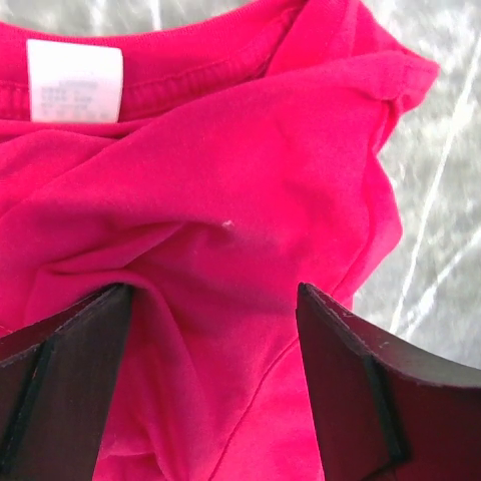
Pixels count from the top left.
Want the white label @ (75, 79) closer to the image centre? Push it from which side, left or right?
Answer:
Left.
Which side edge of the image is the white label @ (75, 79) close to, left or right?
Answer:
Left.
